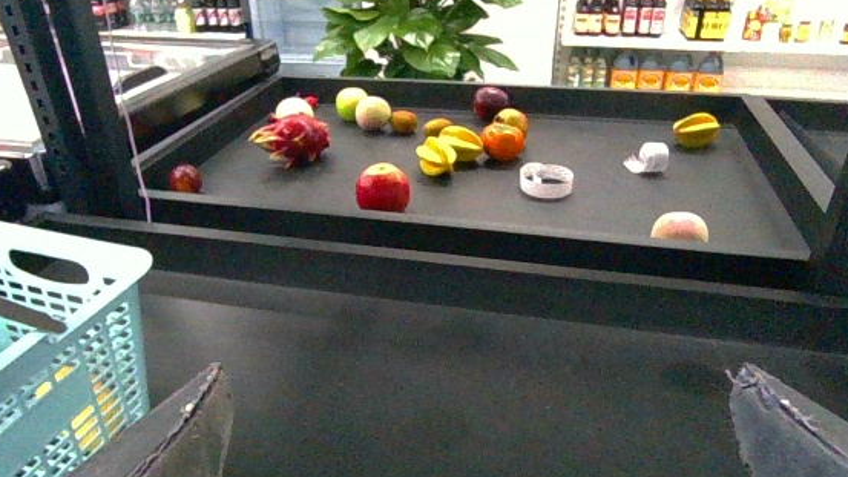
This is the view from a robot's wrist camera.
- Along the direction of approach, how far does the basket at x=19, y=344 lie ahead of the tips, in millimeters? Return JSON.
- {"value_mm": 253}
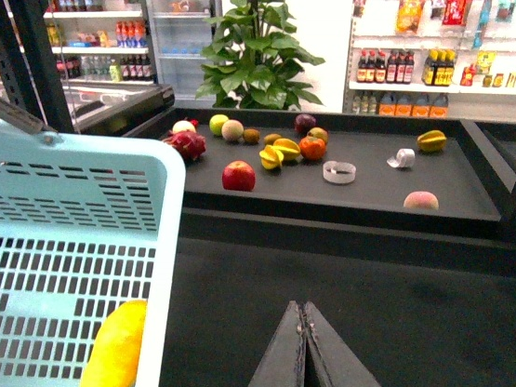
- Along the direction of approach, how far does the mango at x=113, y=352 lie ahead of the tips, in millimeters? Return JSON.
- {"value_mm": 220}
